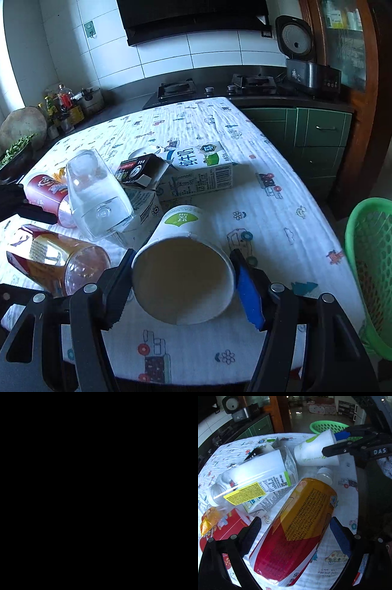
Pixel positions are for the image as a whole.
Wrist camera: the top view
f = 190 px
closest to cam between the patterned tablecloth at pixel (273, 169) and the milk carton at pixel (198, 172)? milk carton
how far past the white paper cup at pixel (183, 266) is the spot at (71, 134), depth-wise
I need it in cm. 64.2
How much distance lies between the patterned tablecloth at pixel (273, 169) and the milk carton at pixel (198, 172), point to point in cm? 12.7
